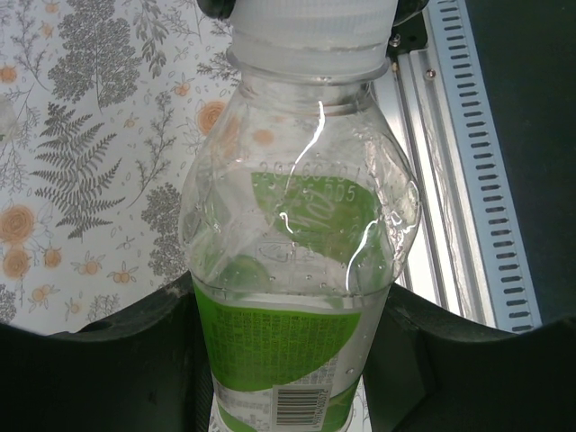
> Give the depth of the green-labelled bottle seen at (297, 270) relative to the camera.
Estimated at 3.0 inches.
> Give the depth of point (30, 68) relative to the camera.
Estimated at 15.6 inches.
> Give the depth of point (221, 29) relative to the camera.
Estimated at 15.4 inches.
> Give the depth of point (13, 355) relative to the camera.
Estimated at 1.5 inches.
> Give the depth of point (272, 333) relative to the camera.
Estimated at 3.3 inches.
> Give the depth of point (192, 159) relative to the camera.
Estimated at 14.4 inches.
